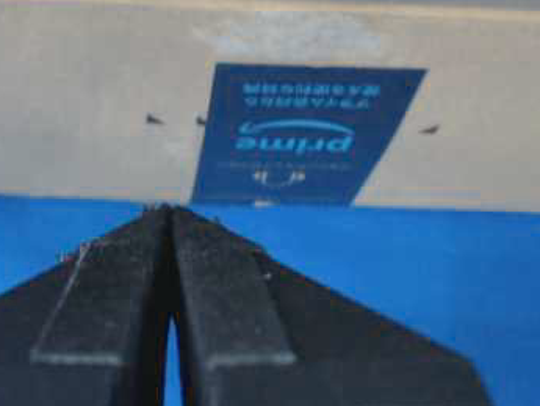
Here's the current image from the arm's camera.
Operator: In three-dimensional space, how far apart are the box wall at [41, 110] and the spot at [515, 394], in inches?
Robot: distance from the box wall at [41, 110] to the spot at [515, 394] is roughly 6.3 inches
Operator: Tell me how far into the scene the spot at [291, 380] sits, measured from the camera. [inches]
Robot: The camera is separated from the spot at [291, 380] by 3.7 inches.
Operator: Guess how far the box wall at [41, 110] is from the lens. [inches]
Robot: From the look of it, the box wall at [41, 110] is 10.1 inches from the camera.
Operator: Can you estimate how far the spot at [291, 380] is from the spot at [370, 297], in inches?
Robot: Measured point to point, the spot at [370, 297] and the spot at [291, 380] are 8.6 inches apart.
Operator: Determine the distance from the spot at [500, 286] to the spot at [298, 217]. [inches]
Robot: Taking depth into account, the spot at [500, 286] and the spot at [298, 217] are 2.6 inches apart.
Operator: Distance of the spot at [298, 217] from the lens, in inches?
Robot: The spot at [298, 217] appears at a camera distance of 12.5 inches.
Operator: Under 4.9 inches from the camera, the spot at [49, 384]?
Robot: yes
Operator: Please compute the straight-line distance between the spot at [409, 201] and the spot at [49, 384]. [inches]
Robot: The estimated distance from the spot at [49, 384] to the spot at [409, 201] is 9.3 inches.
